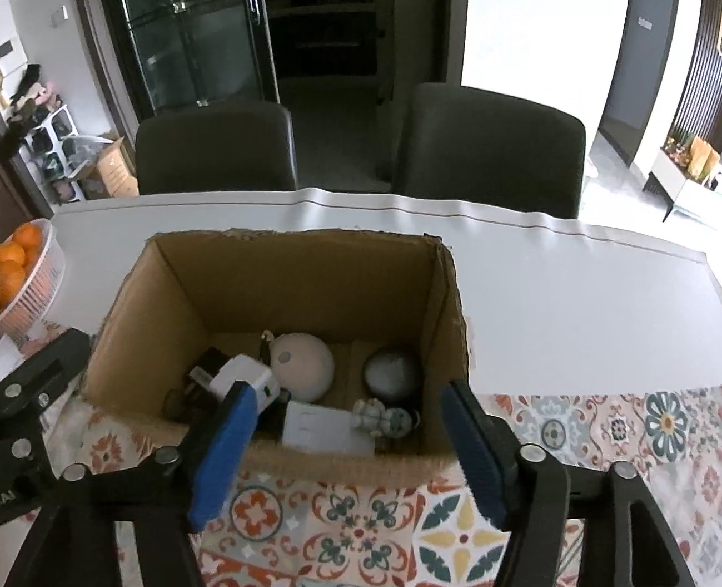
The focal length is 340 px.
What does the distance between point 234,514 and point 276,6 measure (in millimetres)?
3248

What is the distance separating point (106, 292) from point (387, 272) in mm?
417

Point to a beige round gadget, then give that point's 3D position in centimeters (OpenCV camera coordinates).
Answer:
(301,363), at (-5.2, 6.2, 29.7)

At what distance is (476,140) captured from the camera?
580 millimetres

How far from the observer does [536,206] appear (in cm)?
60.7

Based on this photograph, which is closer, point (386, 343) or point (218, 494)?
point (218, 494)

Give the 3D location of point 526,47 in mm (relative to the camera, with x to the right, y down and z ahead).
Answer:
(584, -850, 858)

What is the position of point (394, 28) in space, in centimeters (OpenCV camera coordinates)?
(14.5, -105.8, 106.4)

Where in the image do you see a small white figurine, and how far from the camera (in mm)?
(382,418), 260 mm

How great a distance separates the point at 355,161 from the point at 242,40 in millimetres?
924

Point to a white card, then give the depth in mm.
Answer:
(326, 429), 251 mm

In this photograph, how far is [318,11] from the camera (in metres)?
2.120

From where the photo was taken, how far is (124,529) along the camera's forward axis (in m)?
0.218

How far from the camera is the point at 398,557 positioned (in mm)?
224

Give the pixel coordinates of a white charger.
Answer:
(245, 374)

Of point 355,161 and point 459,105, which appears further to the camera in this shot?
point 355,161

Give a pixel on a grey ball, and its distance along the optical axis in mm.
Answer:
[390, 371], 293 mm

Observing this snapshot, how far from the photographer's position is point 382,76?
1.269 meters

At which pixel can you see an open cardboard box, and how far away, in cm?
(298, 282), 27.3 cm

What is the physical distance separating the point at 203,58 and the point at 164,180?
0.989 m

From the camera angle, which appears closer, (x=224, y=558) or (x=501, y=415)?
(x=224, y=558)

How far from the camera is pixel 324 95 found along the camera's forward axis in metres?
2.471

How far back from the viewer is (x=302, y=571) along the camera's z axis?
0.216 metres
